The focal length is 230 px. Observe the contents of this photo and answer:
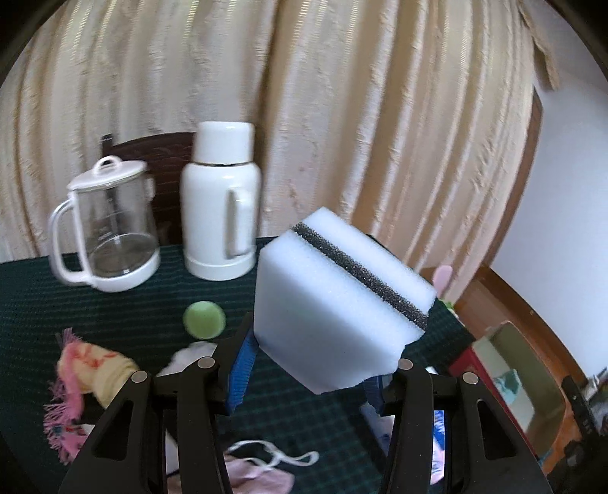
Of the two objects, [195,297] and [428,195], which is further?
[428,195]

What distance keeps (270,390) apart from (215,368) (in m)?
0.192

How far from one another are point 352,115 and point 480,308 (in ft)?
6.706

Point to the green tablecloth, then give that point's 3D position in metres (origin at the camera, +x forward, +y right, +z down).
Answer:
(125, 304), at (0.271, -0.267, 0.071)

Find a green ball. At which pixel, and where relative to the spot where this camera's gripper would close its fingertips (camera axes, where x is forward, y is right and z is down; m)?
[204, 319], offset (0.142, -0.127, 0.045)

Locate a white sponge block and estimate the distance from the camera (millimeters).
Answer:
[334, 289], 68 millimeters

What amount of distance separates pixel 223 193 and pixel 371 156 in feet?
1.673

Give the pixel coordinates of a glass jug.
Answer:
(106,228)

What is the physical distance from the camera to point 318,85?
0.495 m

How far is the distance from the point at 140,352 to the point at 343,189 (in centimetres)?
59.6

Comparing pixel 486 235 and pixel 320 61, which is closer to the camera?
pixel 320 61

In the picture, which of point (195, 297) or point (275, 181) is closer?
point (195, 297)

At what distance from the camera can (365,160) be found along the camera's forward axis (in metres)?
0.579

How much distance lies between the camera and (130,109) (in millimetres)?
355

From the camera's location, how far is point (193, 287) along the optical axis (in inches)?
13.27

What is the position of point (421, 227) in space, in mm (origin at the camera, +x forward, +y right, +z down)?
(783, 432, -108)

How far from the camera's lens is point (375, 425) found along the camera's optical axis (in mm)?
191

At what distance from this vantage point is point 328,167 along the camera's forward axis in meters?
0.631

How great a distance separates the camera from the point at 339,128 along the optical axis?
56.3 cm

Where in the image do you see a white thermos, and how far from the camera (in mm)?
(220,201), 298 mm

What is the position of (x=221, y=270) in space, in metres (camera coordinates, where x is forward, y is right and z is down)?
(0.355, -0.131, 0.021)

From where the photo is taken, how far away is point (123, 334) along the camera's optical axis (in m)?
0.231
